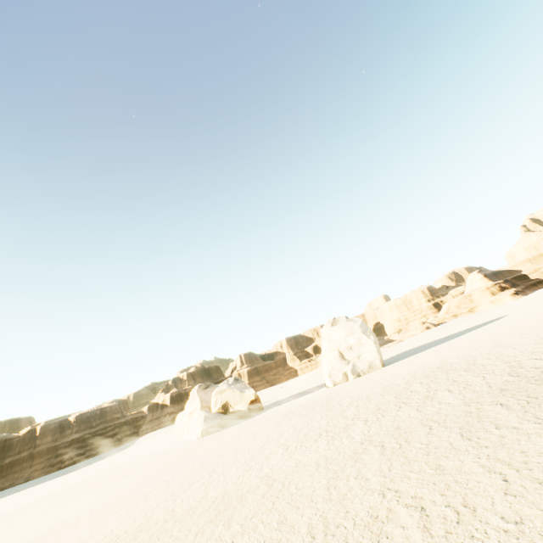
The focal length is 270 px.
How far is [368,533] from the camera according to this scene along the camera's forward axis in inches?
188

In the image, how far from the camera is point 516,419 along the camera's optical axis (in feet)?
22.3

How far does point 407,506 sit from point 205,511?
21.6 ft

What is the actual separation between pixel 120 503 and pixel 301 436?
9795 millimetres

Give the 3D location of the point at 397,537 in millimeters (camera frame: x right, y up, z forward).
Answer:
(2050, -4328, 4418)

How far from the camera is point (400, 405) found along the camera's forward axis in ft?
39.5

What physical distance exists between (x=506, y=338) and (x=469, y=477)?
59.3 feet

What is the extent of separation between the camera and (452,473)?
5559 mm

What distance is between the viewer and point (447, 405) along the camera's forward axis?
9.66 metres

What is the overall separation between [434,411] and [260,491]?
254 inches

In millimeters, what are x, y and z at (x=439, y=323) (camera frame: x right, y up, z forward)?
(40165, -12444, 64750)

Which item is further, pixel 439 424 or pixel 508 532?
pixel 439 424

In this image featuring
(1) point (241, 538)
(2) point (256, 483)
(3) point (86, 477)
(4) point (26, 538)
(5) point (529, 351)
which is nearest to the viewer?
(1) point (241, 538)

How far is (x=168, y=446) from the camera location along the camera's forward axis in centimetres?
3253

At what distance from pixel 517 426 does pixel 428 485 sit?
2.93 m

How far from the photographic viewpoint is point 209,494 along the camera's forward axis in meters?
9.98

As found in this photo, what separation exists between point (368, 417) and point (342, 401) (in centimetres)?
672

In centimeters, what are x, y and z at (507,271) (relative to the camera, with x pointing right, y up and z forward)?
(6549, -12, 7525)

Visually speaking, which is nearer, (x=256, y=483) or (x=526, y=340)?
(x=256, y=483)

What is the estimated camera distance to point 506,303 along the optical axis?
58.4m

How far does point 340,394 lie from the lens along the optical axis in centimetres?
2150

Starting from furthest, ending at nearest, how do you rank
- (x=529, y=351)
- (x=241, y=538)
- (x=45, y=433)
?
(x=45, y=433)
(x=529, y=351)
(x=241, y=538)

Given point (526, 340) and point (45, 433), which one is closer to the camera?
point (526, 340)
